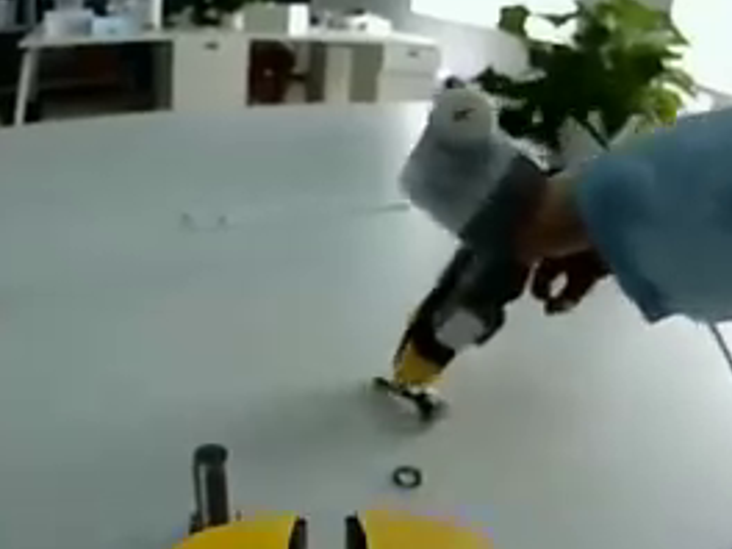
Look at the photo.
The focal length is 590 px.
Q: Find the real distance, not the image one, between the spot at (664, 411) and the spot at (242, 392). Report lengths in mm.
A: 341 millimetres.
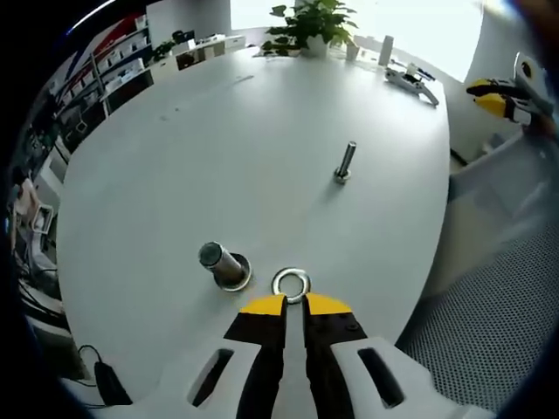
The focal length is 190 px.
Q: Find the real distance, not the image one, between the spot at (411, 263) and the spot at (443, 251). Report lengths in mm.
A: 72 millimetres.
